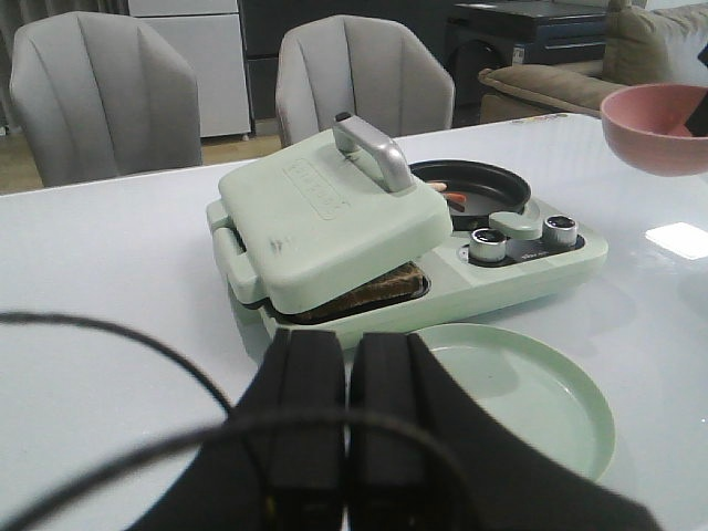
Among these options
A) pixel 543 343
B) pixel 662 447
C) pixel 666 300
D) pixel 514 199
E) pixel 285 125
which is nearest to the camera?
pixel 662 447

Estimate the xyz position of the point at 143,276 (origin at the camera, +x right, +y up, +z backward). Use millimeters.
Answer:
(-237, -39, -611)

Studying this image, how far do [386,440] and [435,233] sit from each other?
1.199 ft

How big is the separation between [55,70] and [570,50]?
5.694 ft

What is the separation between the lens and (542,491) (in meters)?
0.064

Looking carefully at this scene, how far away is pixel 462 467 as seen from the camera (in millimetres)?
68

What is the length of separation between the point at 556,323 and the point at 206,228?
1.446ft

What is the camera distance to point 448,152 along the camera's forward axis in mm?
957

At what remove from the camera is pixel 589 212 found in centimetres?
73.5

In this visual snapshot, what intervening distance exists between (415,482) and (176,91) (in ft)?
5.549

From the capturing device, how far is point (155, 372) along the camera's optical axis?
1.551 ft

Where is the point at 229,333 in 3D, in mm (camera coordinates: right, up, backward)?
(-119, -88, -517)

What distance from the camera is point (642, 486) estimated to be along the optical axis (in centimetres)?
36.9

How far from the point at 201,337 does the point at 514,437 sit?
47.0 centimetres

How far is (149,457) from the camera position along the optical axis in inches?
11.46

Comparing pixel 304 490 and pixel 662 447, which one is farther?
pixel 662 447

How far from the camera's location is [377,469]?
0.074 m

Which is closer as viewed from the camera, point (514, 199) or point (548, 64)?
point (514, 199)

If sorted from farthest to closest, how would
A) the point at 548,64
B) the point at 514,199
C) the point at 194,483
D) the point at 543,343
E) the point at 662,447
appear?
the point at 548,64
the point at 514,199
the point at 543,343
the point at 662,447
the point at 194,483

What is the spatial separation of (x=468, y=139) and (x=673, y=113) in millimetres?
471

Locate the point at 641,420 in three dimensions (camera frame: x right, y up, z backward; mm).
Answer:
(219, -138, -418)

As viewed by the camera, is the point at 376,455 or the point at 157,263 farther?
the point at 157,263

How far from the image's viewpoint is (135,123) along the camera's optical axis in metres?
1.640
